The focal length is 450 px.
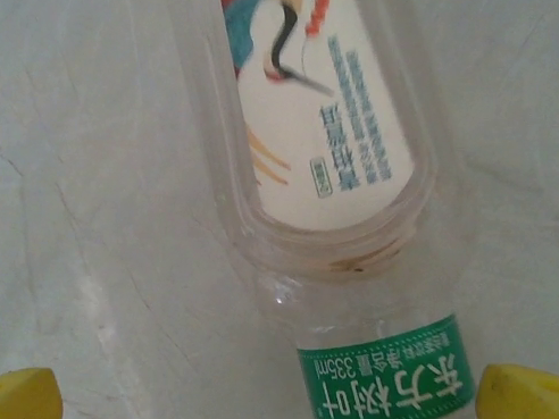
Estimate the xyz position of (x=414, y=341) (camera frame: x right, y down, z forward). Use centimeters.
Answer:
(2.8, 2.8, 9.4)

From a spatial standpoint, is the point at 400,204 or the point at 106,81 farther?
the point at 106,81

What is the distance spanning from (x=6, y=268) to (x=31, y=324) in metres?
0.02

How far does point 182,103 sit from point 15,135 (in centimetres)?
7.2

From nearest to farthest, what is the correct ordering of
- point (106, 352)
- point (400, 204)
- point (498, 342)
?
point (400, 204)
point (498, 342)
point (106, 352)

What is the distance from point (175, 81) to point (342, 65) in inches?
3.56

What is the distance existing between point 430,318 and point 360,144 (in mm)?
40

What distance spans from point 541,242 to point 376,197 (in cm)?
7.8

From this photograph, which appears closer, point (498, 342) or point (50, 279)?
point (498, 342)

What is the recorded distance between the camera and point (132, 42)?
0.562 ft

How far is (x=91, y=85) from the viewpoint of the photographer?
172 mm

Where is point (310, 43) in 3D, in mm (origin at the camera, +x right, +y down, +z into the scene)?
(7, -35, 96)

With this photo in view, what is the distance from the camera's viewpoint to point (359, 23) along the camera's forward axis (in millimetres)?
94

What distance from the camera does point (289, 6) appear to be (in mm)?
97

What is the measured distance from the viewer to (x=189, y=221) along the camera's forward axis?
0.16 m

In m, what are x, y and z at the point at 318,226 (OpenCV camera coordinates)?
(0.008, 0.004, 0.091)

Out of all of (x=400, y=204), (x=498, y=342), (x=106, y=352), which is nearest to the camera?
(x=400, y=204)

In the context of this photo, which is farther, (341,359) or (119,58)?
(119,58)

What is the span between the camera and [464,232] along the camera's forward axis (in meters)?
0.14

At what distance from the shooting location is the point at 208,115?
0.16 meters

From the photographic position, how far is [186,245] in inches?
6.15

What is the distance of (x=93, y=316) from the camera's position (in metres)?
0.16

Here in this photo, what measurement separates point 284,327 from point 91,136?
0.10 meters
